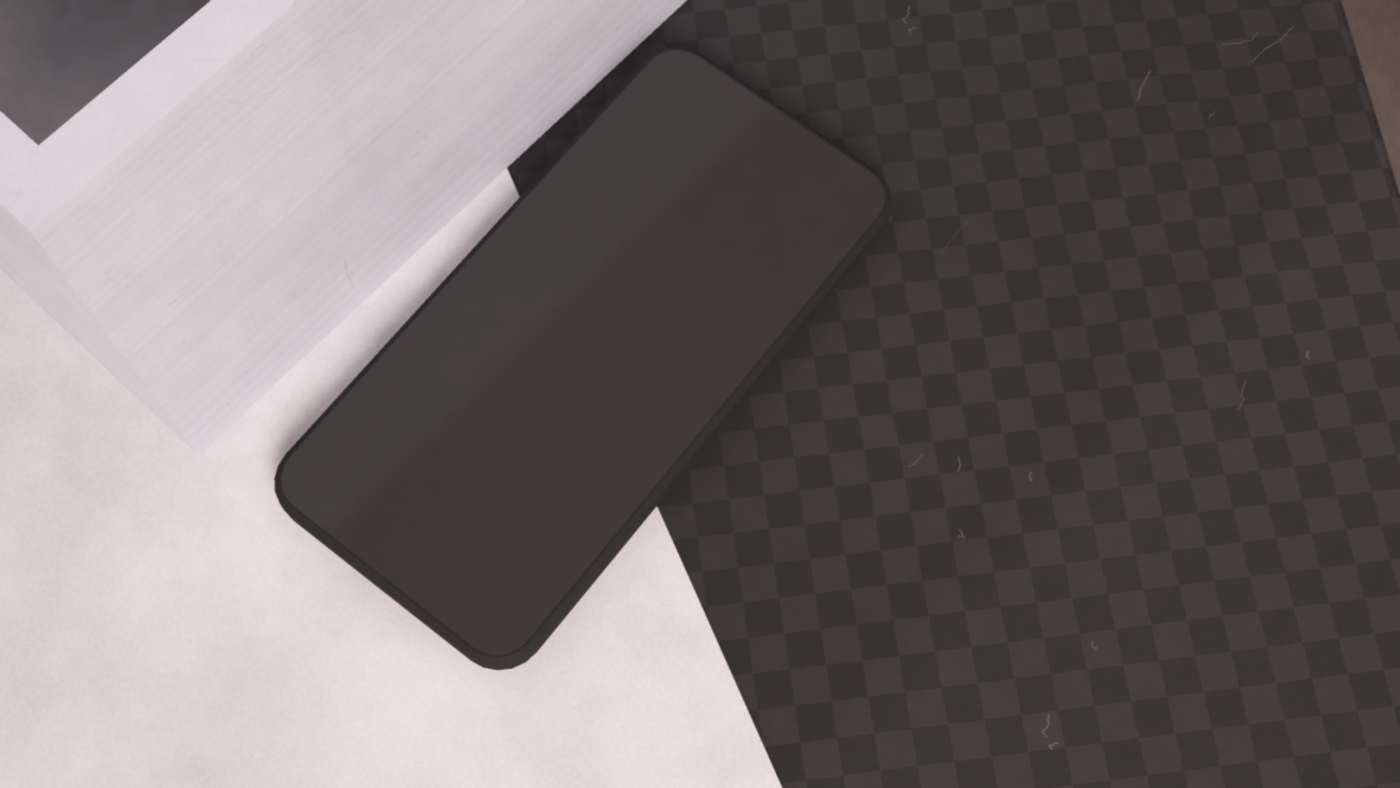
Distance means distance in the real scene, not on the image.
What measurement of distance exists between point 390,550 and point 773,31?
0.568 ft

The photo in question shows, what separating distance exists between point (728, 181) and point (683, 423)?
2.60 inches

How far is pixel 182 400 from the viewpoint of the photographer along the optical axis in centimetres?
41.1

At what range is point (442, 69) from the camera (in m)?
0.40

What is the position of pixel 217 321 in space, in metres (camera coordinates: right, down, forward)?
(-0.107, -0.016, 0.400)

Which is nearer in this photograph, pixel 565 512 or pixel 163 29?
pixel 565 512

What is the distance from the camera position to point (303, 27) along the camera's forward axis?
1.148ft

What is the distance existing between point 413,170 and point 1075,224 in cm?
16.7

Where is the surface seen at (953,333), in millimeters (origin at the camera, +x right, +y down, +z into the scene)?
(63, -15, 450)

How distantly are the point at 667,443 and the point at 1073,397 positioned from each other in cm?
10.1

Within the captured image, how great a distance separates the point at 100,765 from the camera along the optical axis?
0.41m

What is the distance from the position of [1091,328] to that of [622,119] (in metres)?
0.13

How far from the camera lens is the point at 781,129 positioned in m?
0.46

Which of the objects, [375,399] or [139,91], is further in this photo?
[375,399]

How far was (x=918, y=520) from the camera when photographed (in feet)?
1.42

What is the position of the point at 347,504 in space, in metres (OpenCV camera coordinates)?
(-0.082, 0.026, 0.423)

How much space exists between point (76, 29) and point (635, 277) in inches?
6.53

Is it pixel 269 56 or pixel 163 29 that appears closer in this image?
pixel 269 56

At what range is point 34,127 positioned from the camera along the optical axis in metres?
0.47

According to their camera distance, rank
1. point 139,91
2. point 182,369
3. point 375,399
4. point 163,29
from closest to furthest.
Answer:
1. point 139,91
2. point 182,369
3. point 375,399
4. point 163,29

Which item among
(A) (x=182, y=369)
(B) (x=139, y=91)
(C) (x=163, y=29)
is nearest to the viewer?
(B) (x=139, y=91)

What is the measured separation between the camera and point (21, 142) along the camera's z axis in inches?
13.03

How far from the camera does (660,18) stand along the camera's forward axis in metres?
0.48
